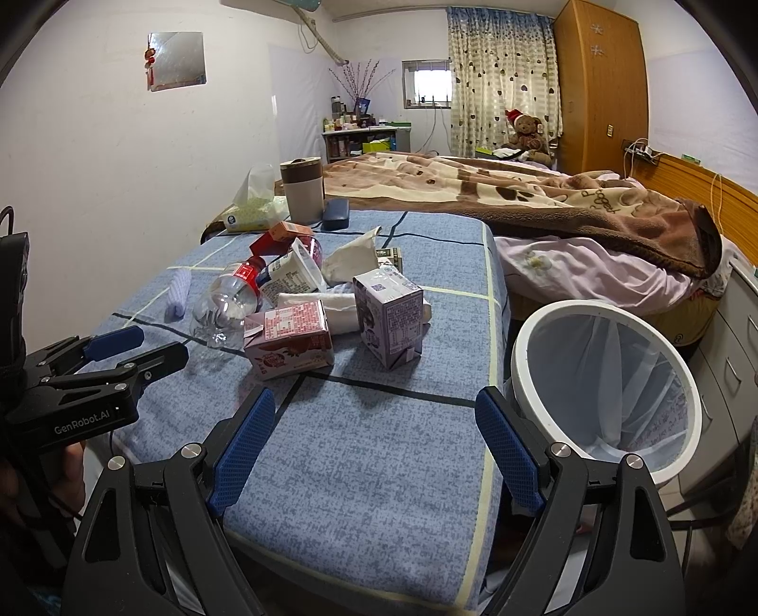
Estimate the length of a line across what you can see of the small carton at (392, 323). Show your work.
Actual size ≈ 8.7 cm
Edges: (384, 265), (399, 365)
Size in pixels = √((399 − 384)² + (365 − 265)²) = 101 px
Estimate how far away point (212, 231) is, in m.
0.876
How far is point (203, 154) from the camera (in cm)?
127.0
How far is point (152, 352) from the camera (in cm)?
14.1
